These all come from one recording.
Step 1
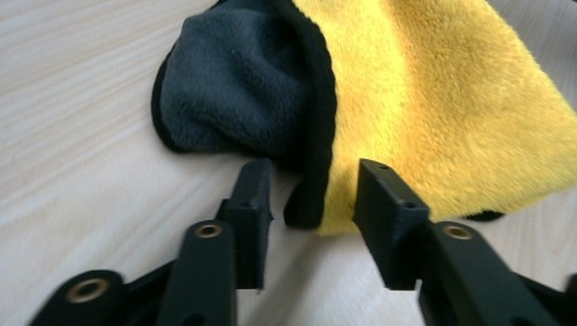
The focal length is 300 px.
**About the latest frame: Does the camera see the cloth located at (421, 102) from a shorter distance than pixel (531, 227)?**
Yes

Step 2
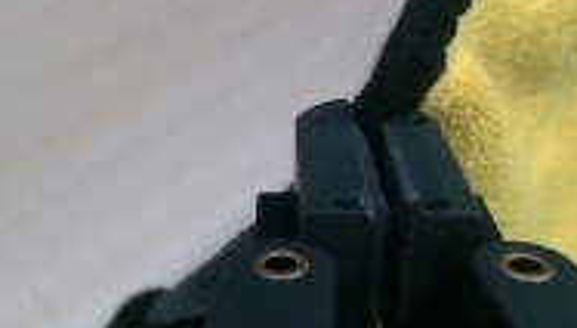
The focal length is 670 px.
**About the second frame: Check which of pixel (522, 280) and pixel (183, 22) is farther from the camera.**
Pixel (183, 22)

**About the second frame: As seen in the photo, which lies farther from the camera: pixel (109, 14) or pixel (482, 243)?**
Pixel (109, 14)

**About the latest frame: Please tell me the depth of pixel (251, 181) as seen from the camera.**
Approximately 0.33 metres

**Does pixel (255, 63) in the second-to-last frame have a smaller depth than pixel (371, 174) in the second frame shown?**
No

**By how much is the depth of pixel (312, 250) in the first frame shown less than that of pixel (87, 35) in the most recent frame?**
0.27 metres

